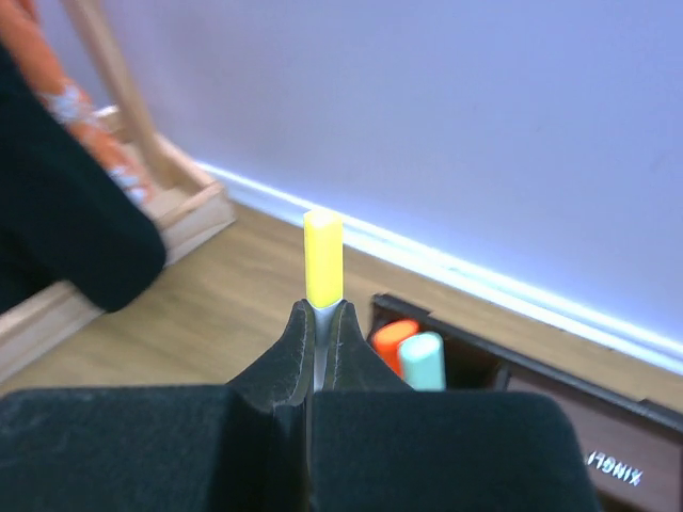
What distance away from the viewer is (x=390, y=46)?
1.074 feet

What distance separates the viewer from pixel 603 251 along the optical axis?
36.8cm

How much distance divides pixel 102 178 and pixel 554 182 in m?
0.34

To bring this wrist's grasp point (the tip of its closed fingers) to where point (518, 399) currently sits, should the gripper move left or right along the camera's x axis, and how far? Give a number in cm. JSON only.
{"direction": "right", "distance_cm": 2.0}

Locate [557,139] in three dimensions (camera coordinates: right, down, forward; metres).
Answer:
(0.163, -0.091, 0.317)

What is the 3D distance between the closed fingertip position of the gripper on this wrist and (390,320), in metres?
0.11

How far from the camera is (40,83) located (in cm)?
27.4

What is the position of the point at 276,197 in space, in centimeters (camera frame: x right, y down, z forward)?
(-8.4, -7.5, 52.2)

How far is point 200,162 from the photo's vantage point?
1.845ft

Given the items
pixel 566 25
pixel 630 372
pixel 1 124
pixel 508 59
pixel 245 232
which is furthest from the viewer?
pixel 245 232

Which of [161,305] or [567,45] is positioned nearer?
[567,45]

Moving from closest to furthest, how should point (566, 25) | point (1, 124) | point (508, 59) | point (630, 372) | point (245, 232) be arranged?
point (1, 124) < point (566, 25) < point (508, 59) < point (630, 372) < point (245, 232)

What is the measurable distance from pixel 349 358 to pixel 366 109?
328mm

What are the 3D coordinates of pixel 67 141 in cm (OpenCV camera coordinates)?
(-16.6, -7.0, 24.9)

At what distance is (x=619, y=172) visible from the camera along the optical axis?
0.31m

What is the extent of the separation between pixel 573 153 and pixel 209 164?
0.43 meters

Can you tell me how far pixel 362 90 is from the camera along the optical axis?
1.206 feet

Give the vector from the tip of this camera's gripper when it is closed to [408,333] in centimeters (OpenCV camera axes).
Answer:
(4.3, 2.3, 9.1)

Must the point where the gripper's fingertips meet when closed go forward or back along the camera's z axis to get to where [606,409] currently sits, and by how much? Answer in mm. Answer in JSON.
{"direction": "forward", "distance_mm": 77}

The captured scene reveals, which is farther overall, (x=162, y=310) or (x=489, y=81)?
(x=162, y=310)

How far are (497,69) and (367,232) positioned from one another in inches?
9.09

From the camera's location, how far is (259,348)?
0.40 metres

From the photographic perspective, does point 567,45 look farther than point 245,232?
No

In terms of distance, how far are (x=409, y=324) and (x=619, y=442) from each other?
0.13 meters

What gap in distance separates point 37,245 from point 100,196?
0.05 meters

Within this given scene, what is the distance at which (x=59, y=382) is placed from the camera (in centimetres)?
37.4

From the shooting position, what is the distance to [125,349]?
394 millimetres
